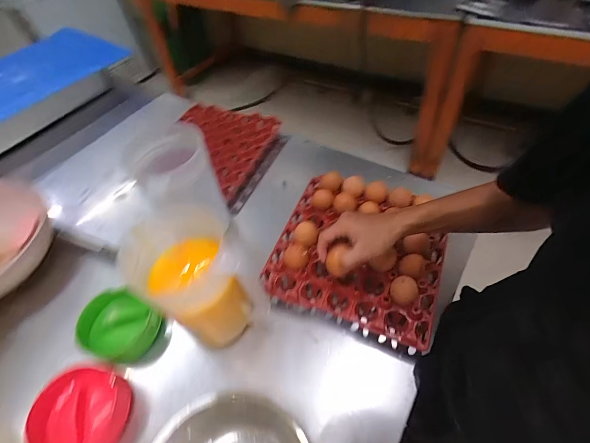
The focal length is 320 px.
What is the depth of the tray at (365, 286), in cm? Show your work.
Edges: (264, 266), (432, 337)
Actual size: about 33.5 cm
Size in the image = sqrt((432 - 264)^2 + (337 - 266)^2) = 182 px
Distance from the camera = focal length * actual size / size in the image = 320 * 33.5 / 182 = 58.9 cm
